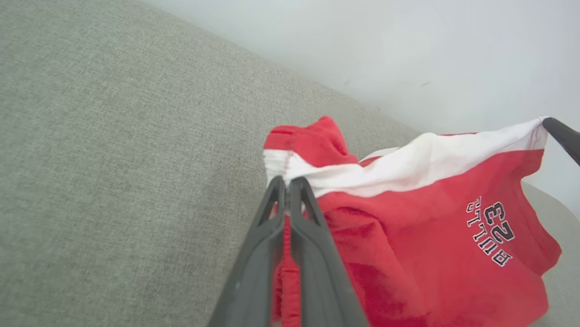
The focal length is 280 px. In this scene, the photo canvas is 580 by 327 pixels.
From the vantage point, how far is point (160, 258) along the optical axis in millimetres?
132

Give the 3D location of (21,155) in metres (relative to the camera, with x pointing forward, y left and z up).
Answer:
(0.126, 0.131, 0.004)

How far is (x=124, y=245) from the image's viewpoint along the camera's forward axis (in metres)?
0.127

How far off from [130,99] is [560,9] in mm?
536

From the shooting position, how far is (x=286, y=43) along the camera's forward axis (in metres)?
0.414

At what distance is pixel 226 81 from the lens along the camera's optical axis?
22.1 centimetres

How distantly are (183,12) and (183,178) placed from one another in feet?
1.073

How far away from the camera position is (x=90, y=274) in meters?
0.116

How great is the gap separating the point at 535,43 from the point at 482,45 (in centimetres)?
7.8

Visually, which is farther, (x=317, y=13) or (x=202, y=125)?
(x=317, y=13)

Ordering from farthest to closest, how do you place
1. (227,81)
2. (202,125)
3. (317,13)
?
(317,13) > (227,81) > (202,125)

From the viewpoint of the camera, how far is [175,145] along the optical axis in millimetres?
166

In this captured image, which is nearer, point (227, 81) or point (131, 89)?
point (131, 89)

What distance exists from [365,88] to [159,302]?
1.458ft

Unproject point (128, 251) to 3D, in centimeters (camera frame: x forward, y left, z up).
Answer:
(12.7, 7.6, -4.1)

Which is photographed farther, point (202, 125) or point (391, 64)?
point (391, 64)

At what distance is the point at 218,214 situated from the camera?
0.156m

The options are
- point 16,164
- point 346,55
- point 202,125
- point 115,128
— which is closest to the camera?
point 16,164

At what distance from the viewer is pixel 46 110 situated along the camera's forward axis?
0.142 m

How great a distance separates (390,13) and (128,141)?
0.376 m

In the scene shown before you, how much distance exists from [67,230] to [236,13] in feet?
1.170

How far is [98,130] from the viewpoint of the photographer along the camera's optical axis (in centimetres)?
14.9

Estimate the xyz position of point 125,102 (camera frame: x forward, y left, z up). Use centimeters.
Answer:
(16.6, 10.3, 3.8)
